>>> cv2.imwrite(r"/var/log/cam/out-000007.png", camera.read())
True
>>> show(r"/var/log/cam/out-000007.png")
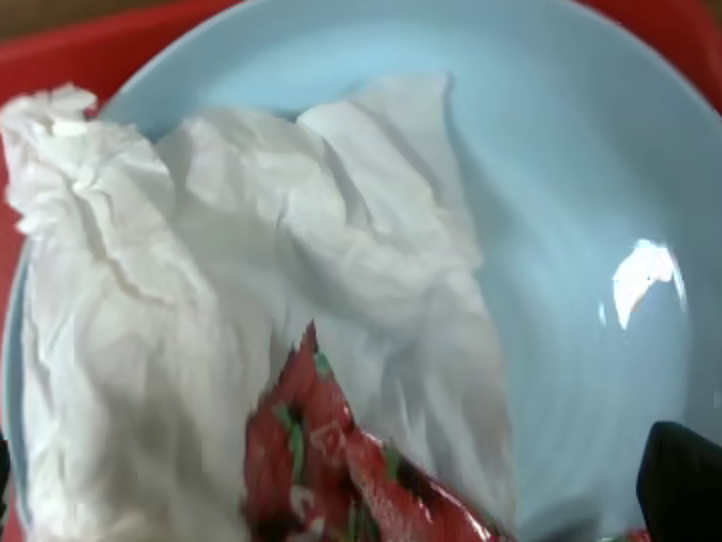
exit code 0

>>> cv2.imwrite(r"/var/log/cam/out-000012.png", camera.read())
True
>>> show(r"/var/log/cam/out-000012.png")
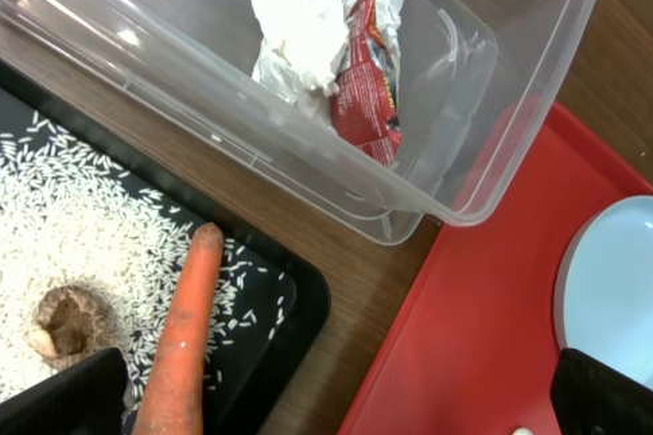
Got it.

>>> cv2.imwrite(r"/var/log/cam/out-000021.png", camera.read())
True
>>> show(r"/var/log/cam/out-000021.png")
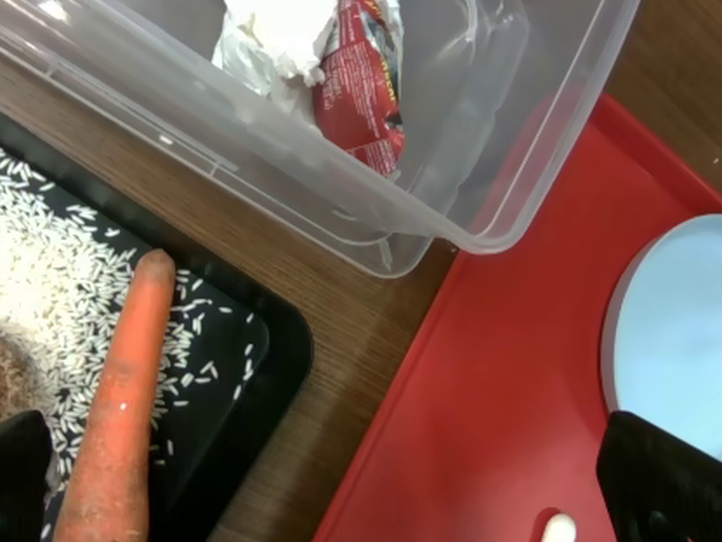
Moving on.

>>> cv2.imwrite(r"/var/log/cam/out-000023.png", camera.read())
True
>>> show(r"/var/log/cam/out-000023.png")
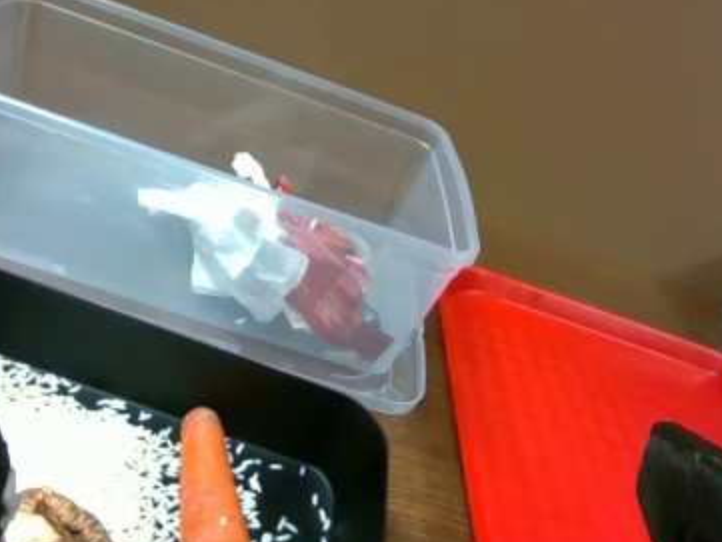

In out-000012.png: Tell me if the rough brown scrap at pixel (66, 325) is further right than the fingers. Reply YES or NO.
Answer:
NO
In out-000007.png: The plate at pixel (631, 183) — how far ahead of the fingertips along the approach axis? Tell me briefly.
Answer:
Close to 0.082 m.
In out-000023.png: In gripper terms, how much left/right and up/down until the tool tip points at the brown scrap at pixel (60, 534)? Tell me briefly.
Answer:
Translate 0.087 m left and 0.110 m down.
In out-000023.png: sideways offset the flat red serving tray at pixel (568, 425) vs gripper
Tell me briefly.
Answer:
Just about 0.149 m right.
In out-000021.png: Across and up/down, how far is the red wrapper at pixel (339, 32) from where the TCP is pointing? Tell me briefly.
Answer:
That's 0.004 m right and 0.046 m up.
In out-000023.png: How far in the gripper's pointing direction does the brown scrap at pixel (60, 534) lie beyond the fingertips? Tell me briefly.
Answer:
Around 0.073 m forward.
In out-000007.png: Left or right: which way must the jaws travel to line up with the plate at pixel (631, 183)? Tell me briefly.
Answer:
I'd say right.
